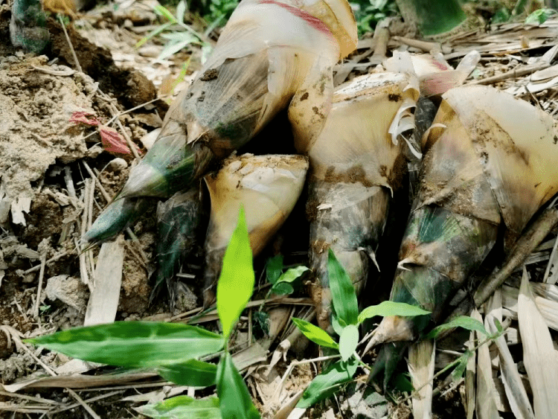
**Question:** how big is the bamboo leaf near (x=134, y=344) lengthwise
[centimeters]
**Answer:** 16.4 centimeters

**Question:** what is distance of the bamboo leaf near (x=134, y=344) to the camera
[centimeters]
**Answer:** 69.2 centimeters

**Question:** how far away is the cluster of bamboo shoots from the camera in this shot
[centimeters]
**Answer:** 85.0 centimeters

